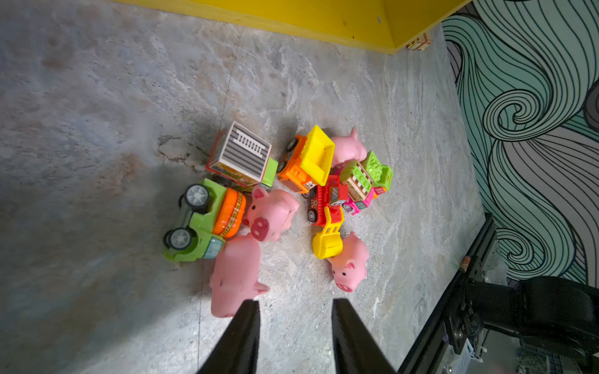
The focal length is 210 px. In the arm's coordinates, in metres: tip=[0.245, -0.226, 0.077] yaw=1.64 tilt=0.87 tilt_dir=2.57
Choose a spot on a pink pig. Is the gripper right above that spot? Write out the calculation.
Pink pig: at (236, 286)
Spot straight below the gripper: (254, 288)
Offset right in the image ≈ -0.012 m
Offset up in the image ≈ 0.003 m
Image right, in the arm's axes = (cos(yaw), sin(yaw)) = (cos(1.64), sin(1.64)) = (-0.069, 0.998)
Image up, in the arm's axes = (-sin(yaw), cos(yaw)) = (-0.998, -0.069)
Move = offset right × image right + offset up × image up = -0.012 × (-0.069, 0.998) + 0.003 × (-0.998, -0.069) = (-0.002, -0.012) m
New position = tip + move = (0.245, -0.226) + (-0.002, -0.012) = (0.243, -0.238) m
Length of the move = √((-0.002)² + (-0.012)²) = 0.012 m
Lined up (within 0.02 m)? 0.012 < 0.02, so yes
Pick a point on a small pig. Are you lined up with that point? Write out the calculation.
Small pig: at (348, 264)
Spot straight below the gripper: (254, 288)
Offset right in the image ≈ 0.089 m
Offset up in the image ≈ 0.007 m
Image right, in the arm's axes = (cos(yaw), sin(yaw)) = (cos(1.64), sin(1.64)) = (-0.069, 0.998)
Image up, in the arm's axes = (-sin(yaw), cos(yaw)) = (-0.998, -0.069)
Move = offset right × image right + offset up × image up = 0.089 × (-0.069, 0.998) + 0.007 × (-0.998, -0.069) = (-0.013, 0.088) m
New position = tip + move = (0.245, -0.226) + (-0.013, 0.088) = (0.232, -0.138) m
Length of the move = √((-0.013)² + 0.088²) = 0.089 m
Lined up (within 0.02 m)? 0.089 ≥ 0.02, so no
